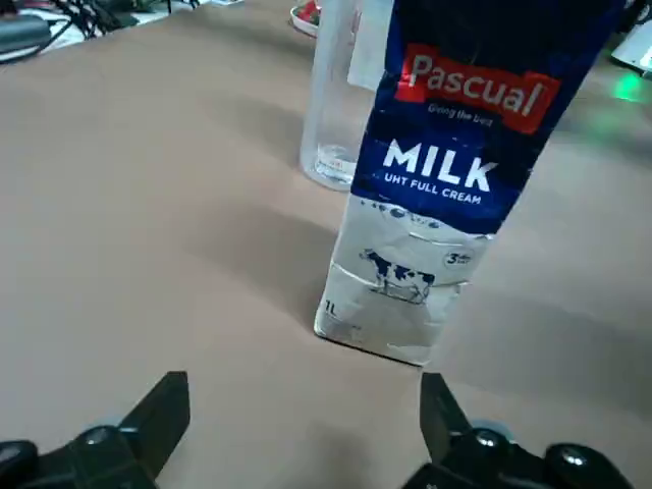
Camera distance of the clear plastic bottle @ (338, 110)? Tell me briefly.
Roughly 0.33 meters from the viewpoint.
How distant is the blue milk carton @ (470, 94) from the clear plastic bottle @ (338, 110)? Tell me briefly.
That's roughly 0.20 meters.
